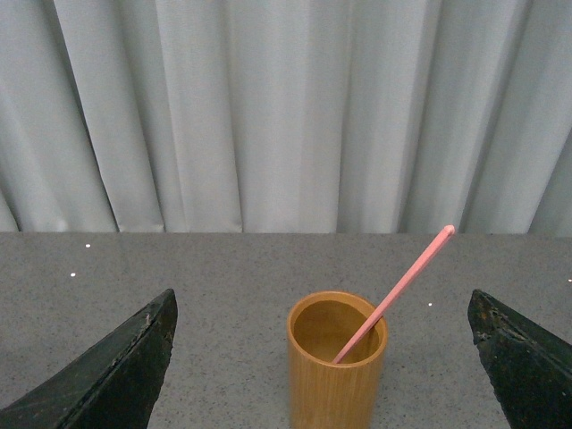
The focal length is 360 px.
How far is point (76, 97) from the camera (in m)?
0.536
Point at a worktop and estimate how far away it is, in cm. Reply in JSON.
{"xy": [179, 267], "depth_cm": 55.1}
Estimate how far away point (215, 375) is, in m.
0.392
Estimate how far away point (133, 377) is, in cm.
7.7
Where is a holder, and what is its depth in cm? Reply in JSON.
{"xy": [332, 393], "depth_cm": 26.7}
